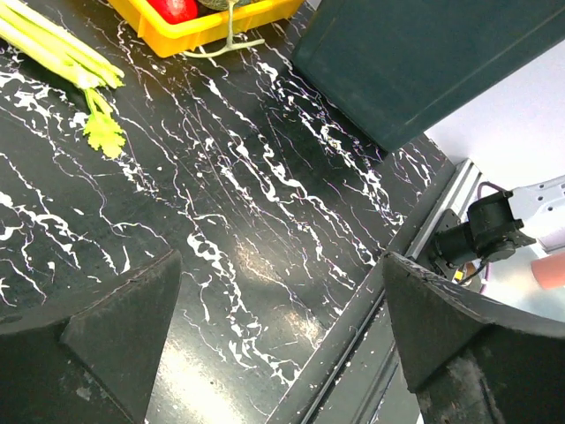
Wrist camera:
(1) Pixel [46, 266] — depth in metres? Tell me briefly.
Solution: Relative to the camera, pixel [46, 266] sits at a depth of 0.316 m.
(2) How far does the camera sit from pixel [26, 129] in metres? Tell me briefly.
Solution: The z-distance from the camera to pixel [26, 129] is 0.357 m.
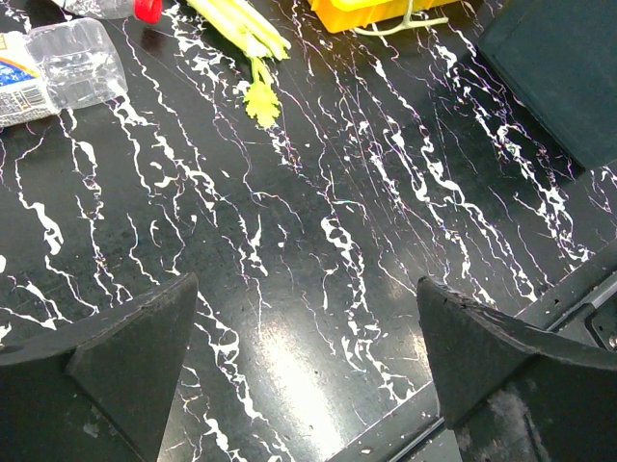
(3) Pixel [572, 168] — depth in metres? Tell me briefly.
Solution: Relative to the camera, pixel [572, 168] sits at a depth of 0.546 m.
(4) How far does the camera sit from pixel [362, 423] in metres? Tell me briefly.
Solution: The z-distance from the camera to pixel [362, 423] is 0.352 m.
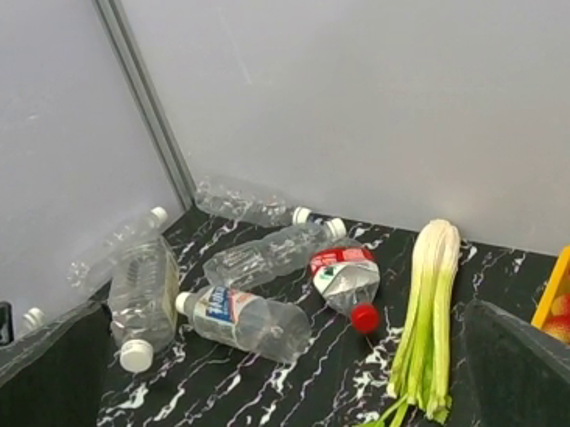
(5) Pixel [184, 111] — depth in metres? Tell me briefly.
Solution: Relative to the camera, pixel [184, 111] sits at a depth of 1.040 m.
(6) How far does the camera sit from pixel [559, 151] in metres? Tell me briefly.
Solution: The z-distance from the camera to pixel [559, 151] is 0.692 m.
